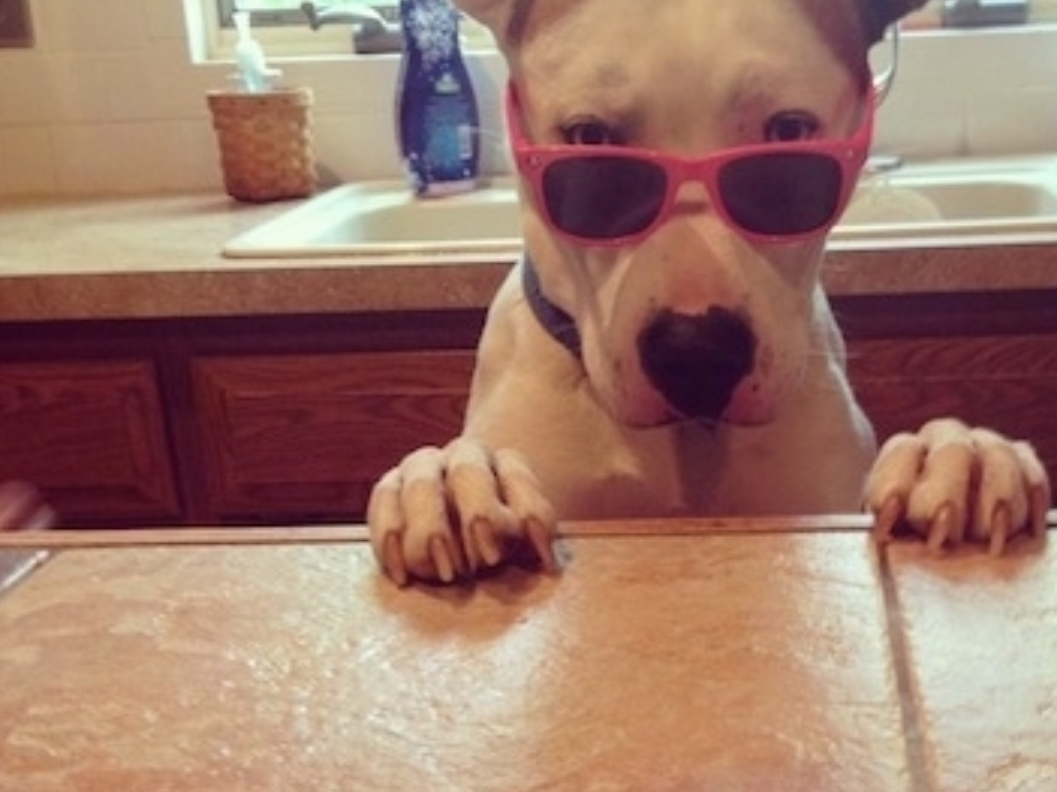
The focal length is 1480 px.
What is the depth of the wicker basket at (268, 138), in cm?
220.7
